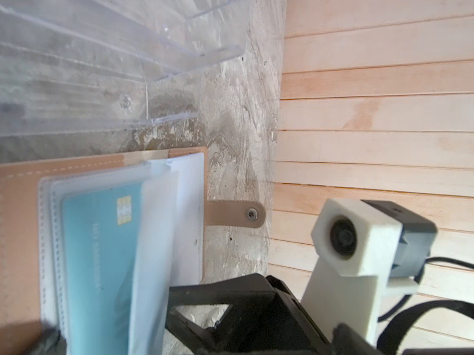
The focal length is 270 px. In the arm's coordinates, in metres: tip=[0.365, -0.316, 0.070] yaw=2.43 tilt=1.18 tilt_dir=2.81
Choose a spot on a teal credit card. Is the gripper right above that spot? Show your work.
Teal credit card: pixel (100, 216)
Where the gripper would land: (107, 311)
Offset right in the image ≈ -0.002 m
Offset up in the image ≈ 0.038 m
Image right, in the arm's axes = (cos(yaw), sin(yaw)) = (cos(2.43), sin(2.43)) = (-0.757, 0.653)
Image up, in the arm's axes = (-sin(yaw), cos(yaw)) = (-0.653, -0.757)
Move = offset right × image right + offset up × image up = -0.002 × (-0.757, 0.653) + 0.038 × (-0.653, -0.757) = (-0.023, -0.030) m
Goal = tip + move = (0.365, -0.316) + (-0.023, -0.030) = (0.342, -0.346) m
Length of the move = √((-0.023)² + (-0.030)²) = 0.038 m
Lined up (within 0.02 m)? 0.038 ≥ 0.02, so no
